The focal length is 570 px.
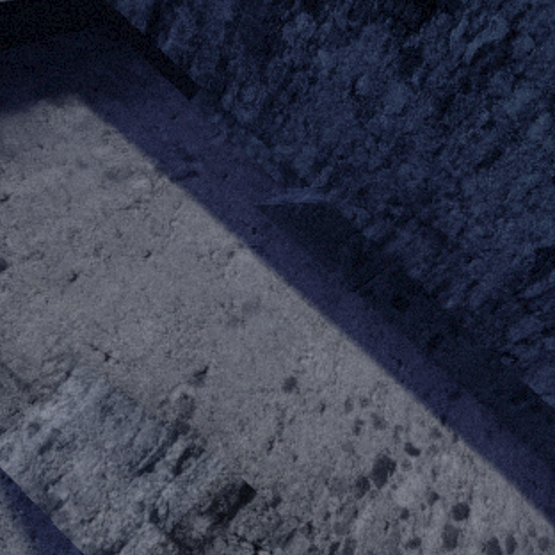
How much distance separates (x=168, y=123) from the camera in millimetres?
5445

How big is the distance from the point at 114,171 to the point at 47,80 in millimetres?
958

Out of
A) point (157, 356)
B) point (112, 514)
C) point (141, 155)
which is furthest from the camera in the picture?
point (141, 155)

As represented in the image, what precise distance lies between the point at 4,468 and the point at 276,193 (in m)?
3.24

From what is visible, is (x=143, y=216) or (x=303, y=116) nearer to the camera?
(x=303, y=116)

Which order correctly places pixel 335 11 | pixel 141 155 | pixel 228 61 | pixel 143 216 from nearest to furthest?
pixel 335 11 < pixel 228 61 < pixel 143 216 < pixel 141 155

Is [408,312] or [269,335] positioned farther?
[408,312]

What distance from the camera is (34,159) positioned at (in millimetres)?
4586

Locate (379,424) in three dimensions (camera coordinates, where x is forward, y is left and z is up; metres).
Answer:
(4.65, -0.88, -1.23)

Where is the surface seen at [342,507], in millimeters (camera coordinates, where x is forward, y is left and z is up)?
(4091, -499, -1685)

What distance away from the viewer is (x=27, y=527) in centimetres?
375

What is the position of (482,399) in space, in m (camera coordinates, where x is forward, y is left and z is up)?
(5.31, -2.04, -1.20)

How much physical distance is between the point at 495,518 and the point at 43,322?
386cm

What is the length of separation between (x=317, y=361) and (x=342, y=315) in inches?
23.7

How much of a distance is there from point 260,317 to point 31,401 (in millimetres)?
1722

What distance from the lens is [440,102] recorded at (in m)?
3.70

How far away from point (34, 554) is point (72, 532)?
1041mm

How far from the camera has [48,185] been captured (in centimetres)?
452

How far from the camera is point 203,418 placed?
158 inches

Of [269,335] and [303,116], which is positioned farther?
[269,335]

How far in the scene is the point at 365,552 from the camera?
398cm

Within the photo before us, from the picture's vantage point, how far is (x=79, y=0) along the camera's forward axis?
5.02 meters

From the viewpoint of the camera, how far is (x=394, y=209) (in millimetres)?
4314
